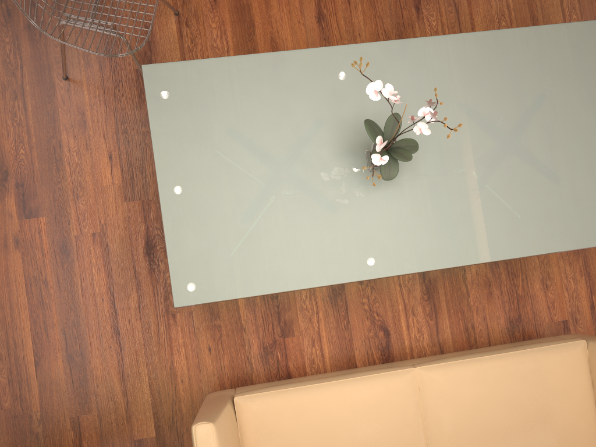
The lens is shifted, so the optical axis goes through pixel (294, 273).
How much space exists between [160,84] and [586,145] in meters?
1.72

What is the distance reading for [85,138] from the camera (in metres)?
2.47

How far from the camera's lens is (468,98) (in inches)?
81.2

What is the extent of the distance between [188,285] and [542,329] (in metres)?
1.81

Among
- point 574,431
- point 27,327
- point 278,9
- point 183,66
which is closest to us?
point 183,66

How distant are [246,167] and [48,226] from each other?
1.10m

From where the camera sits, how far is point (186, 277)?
1917 mm

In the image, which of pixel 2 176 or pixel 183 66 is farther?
pixel 2 176

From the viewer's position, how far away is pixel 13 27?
2.48m

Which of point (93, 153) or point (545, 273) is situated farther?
point (545, 273)

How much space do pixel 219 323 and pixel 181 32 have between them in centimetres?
145

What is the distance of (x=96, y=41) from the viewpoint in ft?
8.23

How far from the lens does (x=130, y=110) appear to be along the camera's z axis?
2.50 m

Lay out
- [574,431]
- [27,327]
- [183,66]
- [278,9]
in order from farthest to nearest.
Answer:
[278,9], [27,327], [574,431], [183,66]

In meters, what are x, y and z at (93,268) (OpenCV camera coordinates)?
(-0.95, -0.02, 2.44)

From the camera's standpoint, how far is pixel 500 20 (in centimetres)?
270

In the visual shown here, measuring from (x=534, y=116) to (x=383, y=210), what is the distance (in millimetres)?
744

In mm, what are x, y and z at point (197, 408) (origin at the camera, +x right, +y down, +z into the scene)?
(-462, 642, 2436)

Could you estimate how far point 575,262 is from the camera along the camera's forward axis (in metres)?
2.65

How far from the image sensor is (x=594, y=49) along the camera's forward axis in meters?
2.13

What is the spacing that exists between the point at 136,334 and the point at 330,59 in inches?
59.0

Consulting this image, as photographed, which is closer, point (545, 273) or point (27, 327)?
point (27, 327)

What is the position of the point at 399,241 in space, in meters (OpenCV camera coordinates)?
(0.41, -0.12, 2.00)
